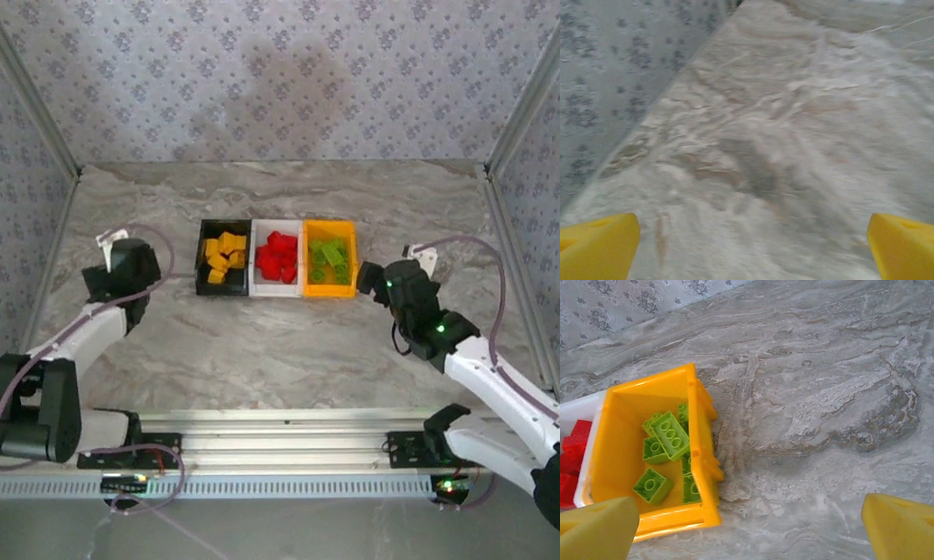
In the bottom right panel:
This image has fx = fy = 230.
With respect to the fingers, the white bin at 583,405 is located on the left.
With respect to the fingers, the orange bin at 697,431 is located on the left.
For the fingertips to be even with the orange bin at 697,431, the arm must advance 12.9 cm.
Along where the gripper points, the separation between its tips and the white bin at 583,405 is 20.6 cm.
